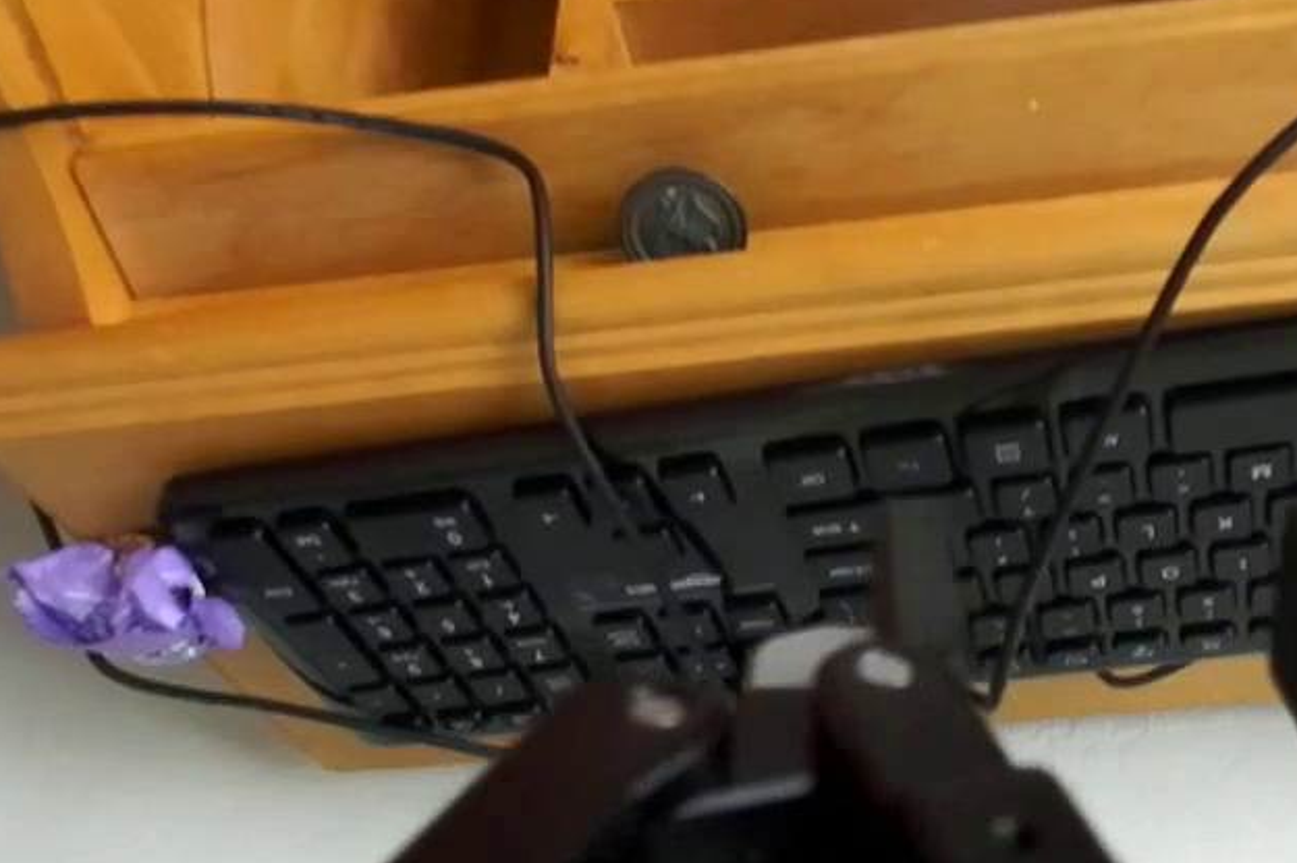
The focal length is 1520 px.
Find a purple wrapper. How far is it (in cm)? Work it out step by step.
Position in the image: (127, 598)
Edge pixels: (12, 599), (234, 606)
Span in the image = sqrt((234 - 12)**2 + (606 - 599)**2) = 222 px
Physical span ~ 6.2 cm
Depth = focal length * physical span / span in the image = 1520 * 6.2 / 222 = 42.5 cm
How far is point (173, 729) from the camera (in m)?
0.606
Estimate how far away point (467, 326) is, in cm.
36.1
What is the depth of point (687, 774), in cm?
11.2
